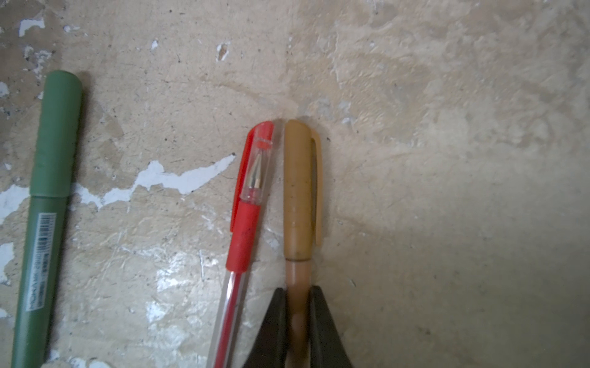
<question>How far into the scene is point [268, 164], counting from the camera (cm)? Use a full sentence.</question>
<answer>In this image, the depth of point [268, 164] is roughly 10.1 centimetres.</answer>
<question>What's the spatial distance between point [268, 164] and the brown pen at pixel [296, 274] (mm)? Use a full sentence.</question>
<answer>The estimated distance from the brown pen at pixel [296, 274] to point [268, 164] is 49 millimetres.</answer>
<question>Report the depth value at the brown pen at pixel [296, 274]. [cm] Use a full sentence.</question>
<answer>In camera coordinates, the brown pen at pixel [296, 274] has a depth of 8.7 centimetres.</answer>
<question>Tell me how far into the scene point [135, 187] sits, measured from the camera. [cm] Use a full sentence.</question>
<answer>In this image, the depth of point [135, 187] is roughly 10.7 centimetres.</answer>
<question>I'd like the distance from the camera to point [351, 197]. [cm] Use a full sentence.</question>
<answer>The camera sees point [351, 197] at a depth of 10.0 centimetres.</answer>
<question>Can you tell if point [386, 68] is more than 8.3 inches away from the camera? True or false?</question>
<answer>false</answer>
